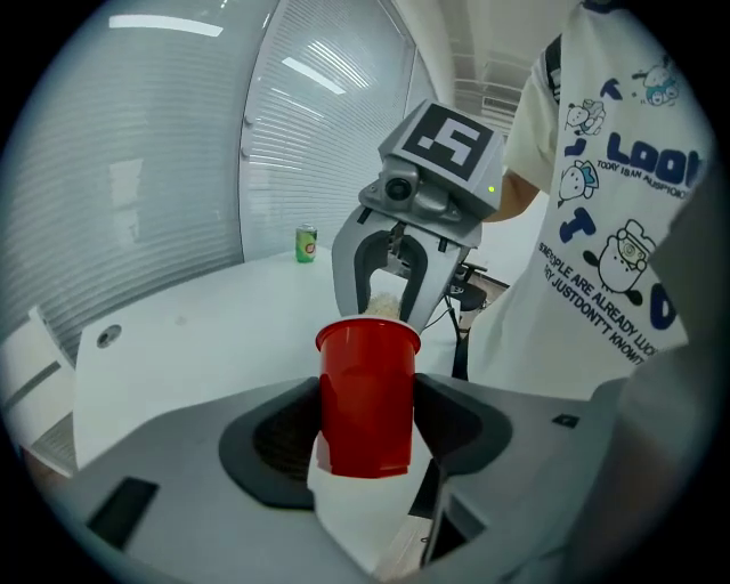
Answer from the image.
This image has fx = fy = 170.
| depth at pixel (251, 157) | 37.5 centimeters. |
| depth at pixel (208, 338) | 22.0 centimeters. |
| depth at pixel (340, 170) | 70.7 centimeters. |
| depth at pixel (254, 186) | 42.7 centimeters. |
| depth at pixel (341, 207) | 82.1 centimeters. |
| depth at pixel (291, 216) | 59.4 centimeters. |
